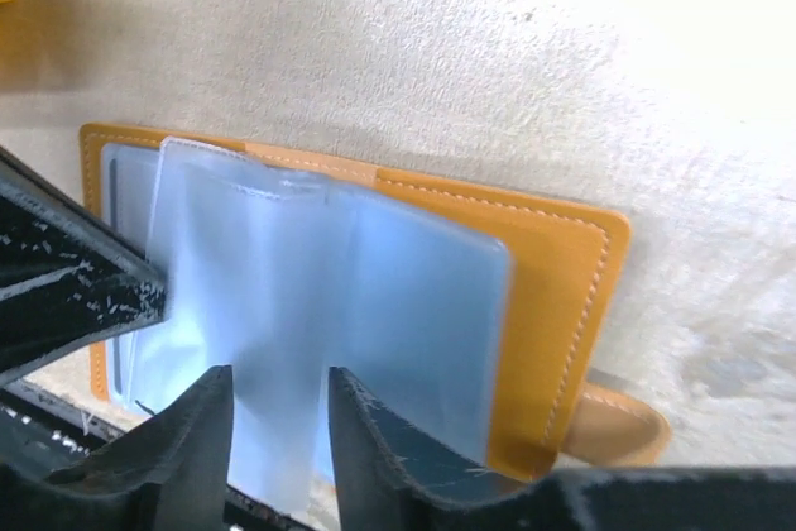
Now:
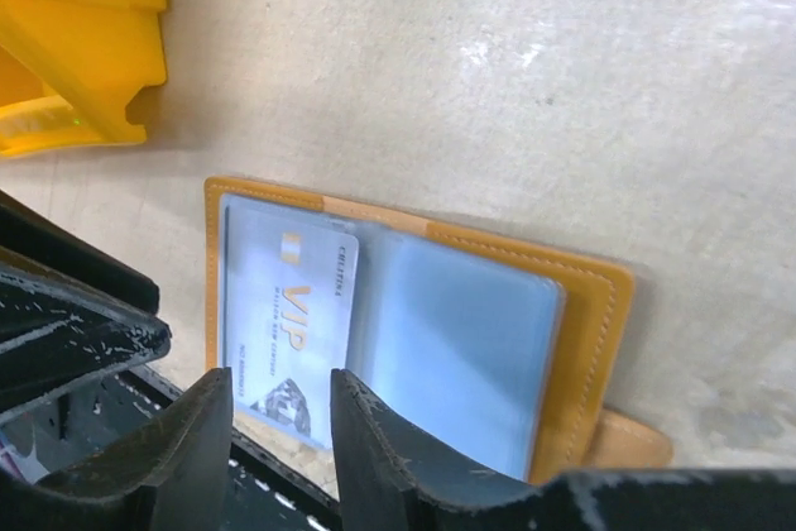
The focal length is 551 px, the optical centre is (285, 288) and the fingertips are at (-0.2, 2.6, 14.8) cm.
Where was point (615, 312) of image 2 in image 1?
[608, 267]
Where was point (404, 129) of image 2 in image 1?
[348, 55]
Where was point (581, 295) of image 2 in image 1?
[568, 248]
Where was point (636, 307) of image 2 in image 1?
[626, 257]
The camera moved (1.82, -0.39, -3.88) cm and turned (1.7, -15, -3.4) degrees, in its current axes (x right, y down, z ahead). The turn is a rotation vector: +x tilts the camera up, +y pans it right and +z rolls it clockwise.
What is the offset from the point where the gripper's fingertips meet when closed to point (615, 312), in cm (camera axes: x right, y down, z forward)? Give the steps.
Same point in image 1: (608, 267)
Lens distortion: small
Corrected for the turn = (608, 267) rotated by (-1.7, 15, 3.4) degrees = (844, 309)
Disparity in x = 844 - 615 = 229 px
Pixels from centre = 844 - 285 = 559 px
Depth = (focal length * move right - pixels from centre * move ahead) / disparity = (551 * 1.82 - 559 * (-3.88)) / 229 = (1002.82 - (-2168.92)) / 229 = 3171.74 / 229 = 13.9 cm
Right of the camera = (x - centre x) * depth / focal length = (615 - 285) * 13.9 / 551 = 8.3 cm
Down from the camera = (y - centre y) * depth / focal length = (312 - 288) * 13.9 / 551 = 0.6 cm
From the fingertips = (right, down, depth) - fingertips = (8.3, 0.6, 13.9) - (-0.2, 2.6, 14.8) = (8.5, -2.0, -0.9) cm
Would closing now pinch that exact spot? no
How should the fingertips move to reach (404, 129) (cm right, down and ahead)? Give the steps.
Same point in image 1: (348, 55)
Lens distortion: small
Corrected for the turn = (348, 55) rotated by (-1.7, 15, 3.4) degrees = (515, 67)
Disparity in x = 515 - 404 = 111 px
Pixels from centre = 515 - 285 = 230 px
Depth = (focal length * move right - pixels from centre * move ahead) / disparity = (551 * 1.82 - 230 * (-3.88)) / 111 = (1002.82 - (-892.4)) / 111 = 1895.22 / 111 = 17.1 cm
Right of the camera = (x - centre x) * depth / focal length = (404 - 285) * 17.1 / 551 = 3.7 cm
Down from the camera = (y - centre y) * depth / focal length = (129 - 288) * 17.1 / 551 = -4.9 cm
From the fingertips = (right, down, depth) - fingertips = (3.7, -4.9, 17.1) - (-0.2, 2.6, 14.8) = (3.9, -7.5, 2.3) cm
Would closing now pinch that exact spot? no
